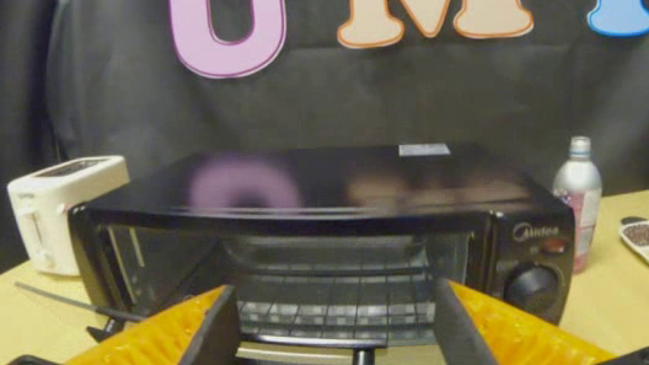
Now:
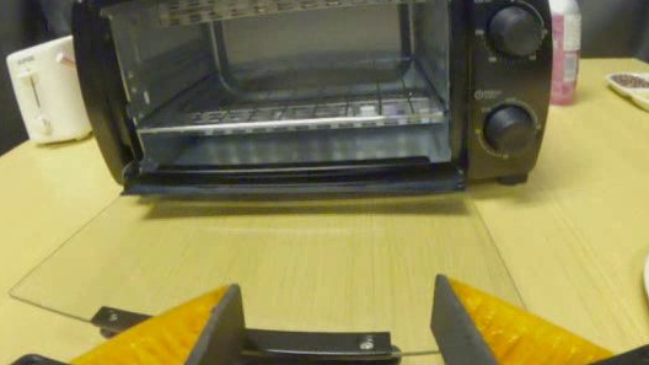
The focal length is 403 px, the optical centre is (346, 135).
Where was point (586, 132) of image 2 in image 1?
[594, 309]
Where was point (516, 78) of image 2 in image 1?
hidden
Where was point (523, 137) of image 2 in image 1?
out of view
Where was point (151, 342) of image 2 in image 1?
on the gripper
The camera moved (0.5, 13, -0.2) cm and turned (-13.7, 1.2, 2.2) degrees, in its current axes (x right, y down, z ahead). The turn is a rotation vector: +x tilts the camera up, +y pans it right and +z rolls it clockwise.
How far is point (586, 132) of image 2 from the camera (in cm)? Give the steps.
Match in image 1: (594, 309)
Lens distortion: too large to triangulate
Depth ≈ 40.3 cm
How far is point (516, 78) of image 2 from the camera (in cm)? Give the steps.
Match in image 1: hidden, so can't triangulate
Depth ≈ 25.4 cm
